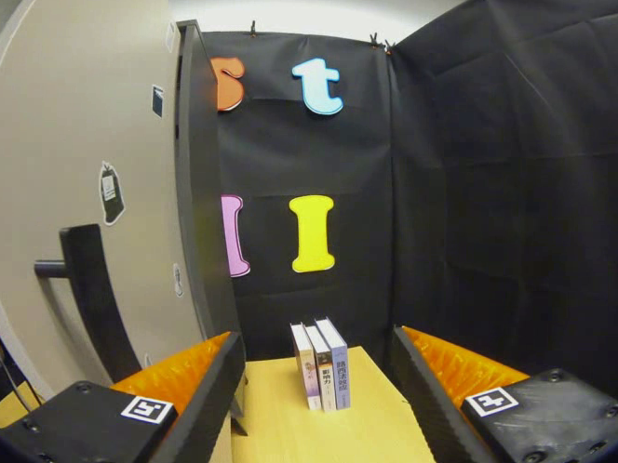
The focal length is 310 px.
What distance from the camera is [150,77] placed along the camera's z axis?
259 mm

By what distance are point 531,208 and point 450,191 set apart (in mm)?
286

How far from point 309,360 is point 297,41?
1181mm

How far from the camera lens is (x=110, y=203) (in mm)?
189

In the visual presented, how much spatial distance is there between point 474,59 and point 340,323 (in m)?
1.11

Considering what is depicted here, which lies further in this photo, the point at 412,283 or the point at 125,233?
the point at 412,283

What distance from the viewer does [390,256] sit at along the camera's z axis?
1.10 m

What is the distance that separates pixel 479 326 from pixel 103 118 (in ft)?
3.10

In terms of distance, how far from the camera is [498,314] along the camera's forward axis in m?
0.66

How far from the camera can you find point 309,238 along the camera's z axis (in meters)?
1.02

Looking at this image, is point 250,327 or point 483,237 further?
point 250,327

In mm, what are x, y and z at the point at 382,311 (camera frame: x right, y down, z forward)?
(288, 369, 1125)

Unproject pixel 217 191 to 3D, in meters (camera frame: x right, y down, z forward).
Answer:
(-0.202, -0.096, 0.628)

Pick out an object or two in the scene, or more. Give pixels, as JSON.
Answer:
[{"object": "wooden table", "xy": [319, 456]}]

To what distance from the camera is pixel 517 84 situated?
0.51 meters

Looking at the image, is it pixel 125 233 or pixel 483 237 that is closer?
pixel 125 233

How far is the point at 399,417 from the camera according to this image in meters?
0.54

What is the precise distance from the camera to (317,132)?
3.207 feet
